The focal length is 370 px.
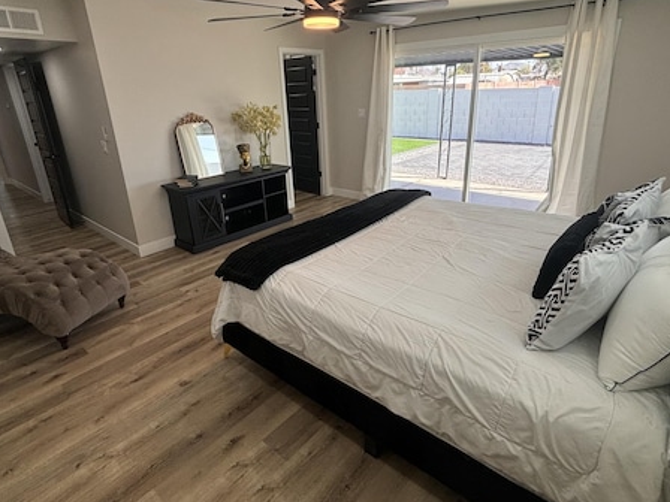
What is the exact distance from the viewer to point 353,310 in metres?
1.68

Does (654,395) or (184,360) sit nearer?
(654,395)

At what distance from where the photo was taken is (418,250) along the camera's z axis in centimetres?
224

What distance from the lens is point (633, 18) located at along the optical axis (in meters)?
3.19

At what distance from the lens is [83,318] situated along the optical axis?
2.50m

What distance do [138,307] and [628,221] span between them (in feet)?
10.7

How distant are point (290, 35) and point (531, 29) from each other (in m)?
2.78

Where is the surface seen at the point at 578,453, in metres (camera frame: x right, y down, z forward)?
(0.72, 0.59, 1.13)

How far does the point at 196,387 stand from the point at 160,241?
7.56 ft

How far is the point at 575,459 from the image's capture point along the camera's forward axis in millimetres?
1143

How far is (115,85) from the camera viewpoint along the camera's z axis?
10.9 feet

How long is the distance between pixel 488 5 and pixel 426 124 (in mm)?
1528

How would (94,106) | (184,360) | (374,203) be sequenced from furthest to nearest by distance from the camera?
(94,106) > (374,203) > (184,360)

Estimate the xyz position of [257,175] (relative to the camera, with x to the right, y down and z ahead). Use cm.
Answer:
(-88, -89, 420)

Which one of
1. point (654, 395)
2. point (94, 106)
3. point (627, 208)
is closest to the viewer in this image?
point (654, 395)

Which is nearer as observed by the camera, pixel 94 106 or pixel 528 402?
pixel 528 402

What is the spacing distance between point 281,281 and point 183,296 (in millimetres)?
1580

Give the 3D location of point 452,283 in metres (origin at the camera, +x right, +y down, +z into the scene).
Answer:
(0.58, 0.15, 1.84)

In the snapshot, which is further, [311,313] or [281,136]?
[281,136]

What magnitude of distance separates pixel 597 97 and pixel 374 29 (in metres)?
2.66

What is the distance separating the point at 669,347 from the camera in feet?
3.39

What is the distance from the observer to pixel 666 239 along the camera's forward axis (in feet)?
4.58

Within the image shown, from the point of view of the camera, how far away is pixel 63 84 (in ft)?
12.5
